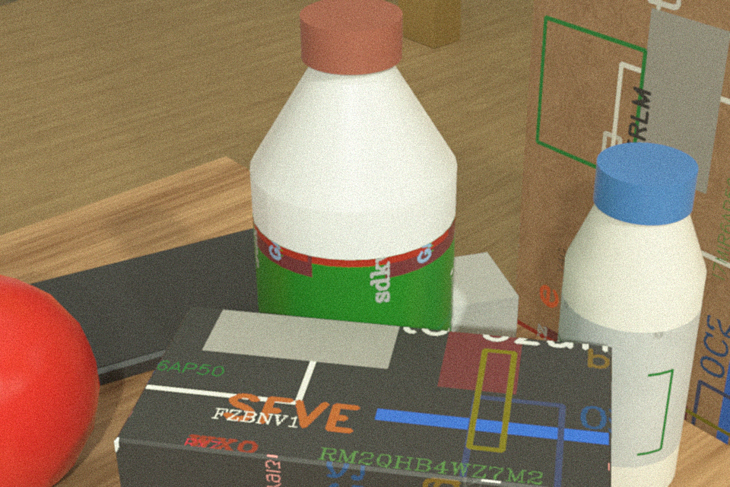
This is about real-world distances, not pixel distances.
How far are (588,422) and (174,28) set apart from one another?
301.3 centimetres

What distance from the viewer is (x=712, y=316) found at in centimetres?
73.6

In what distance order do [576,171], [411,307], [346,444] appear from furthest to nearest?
[576,171] > [411,307] > [346,444]

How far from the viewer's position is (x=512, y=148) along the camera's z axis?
2.538m

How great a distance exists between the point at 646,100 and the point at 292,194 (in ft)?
1.391

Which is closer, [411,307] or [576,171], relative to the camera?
[411,307]

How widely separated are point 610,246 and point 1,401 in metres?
0.188

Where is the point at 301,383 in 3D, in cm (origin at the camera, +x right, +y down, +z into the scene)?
(-1.8, 3.9, 32.8)

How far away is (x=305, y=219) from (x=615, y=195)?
0.302 ft

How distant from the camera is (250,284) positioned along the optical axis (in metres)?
0.502

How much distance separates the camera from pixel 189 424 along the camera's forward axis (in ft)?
1.027

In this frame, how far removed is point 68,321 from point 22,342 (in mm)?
24

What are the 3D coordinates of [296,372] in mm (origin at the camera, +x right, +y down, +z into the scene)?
(-19, 36, 333)

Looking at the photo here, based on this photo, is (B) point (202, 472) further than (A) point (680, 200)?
No

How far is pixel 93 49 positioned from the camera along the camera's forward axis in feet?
10.091

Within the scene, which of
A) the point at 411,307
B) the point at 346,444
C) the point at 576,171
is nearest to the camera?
the point at 346,444

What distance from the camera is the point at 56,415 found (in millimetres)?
368

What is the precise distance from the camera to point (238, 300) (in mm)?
492

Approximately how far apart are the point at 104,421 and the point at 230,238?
4.95 inches

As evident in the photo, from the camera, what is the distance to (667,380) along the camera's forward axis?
37.5cm

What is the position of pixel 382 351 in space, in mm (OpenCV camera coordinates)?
(5, 31, 341)

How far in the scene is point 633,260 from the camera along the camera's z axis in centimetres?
35.6
